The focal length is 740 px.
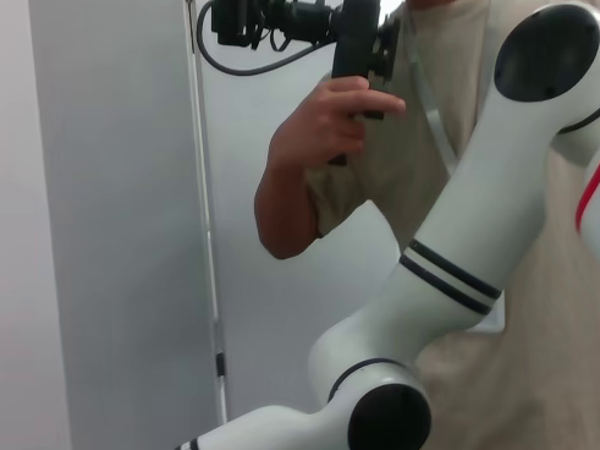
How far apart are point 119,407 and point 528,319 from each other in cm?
80.2

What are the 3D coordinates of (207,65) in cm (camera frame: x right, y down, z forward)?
(-16.1, -27.6, 128.9)

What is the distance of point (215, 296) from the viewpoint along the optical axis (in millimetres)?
1307

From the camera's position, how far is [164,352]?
1298mm

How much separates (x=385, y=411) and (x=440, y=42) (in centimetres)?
42.3

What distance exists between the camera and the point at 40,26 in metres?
1.236

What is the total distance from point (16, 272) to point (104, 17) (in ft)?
2.166

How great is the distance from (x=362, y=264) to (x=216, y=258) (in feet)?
0.899

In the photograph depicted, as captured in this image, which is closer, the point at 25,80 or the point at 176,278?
the point at 25,80

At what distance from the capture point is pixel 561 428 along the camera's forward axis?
2.353ft

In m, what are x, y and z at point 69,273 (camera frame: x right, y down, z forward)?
(-0.387, 0.081, 1.252)

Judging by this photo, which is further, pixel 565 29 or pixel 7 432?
pixel 7 432

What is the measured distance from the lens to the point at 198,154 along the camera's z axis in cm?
129.5

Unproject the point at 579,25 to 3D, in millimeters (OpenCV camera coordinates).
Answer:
(166, -119, 446)

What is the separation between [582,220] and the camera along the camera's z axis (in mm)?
408

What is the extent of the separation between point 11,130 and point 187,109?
1.867 feet

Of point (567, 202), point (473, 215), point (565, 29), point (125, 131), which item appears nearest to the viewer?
point (565, 29)

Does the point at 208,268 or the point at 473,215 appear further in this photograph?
the point at 208,268

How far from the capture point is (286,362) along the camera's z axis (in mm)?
1335

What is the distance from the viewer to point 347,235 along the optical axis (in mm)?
1370

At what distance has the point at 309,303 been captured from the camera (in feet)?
4.419

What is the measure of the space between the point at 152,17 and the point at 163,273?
440 mm

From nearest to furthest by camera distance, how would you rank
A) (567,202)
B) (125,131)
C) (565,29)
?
(565,29) < (567,202) < (125,131)
